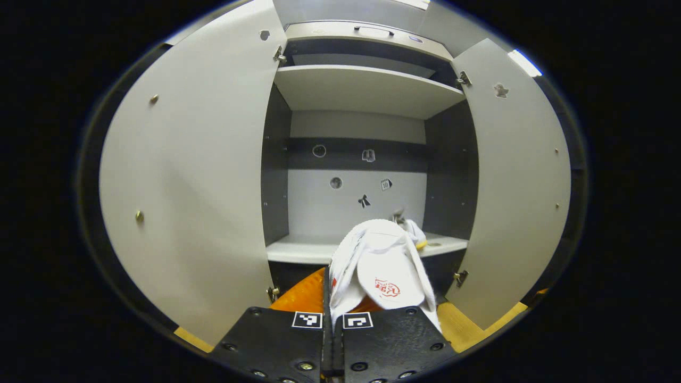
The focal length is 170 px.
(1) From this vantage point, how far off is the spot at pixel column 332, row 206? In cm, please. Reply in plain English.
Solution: Seen from the camera, the spot at pixel column 332, row 206 lies at a depth of 52.7 centimetres.
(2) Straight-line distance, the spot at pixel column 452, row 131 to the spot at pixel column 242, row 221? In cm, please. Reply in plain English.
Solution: The distance of the spot at pixel column 452, row 131 from the spot at pixel column 242, row 221 is about 53.8 centimetres.
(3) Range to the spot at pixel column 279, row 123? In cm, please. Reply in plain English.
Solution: In this image, the depth of the spot at pixel column 279, row 123 is roughly 36.3 centimetres.
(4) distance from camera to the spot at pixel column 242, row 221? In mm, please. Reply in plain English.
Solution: The depth of the spot at pixel column 242, row 221 is 215 millimetres.
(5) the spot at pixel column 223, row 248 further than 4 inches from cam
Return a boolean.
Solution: True
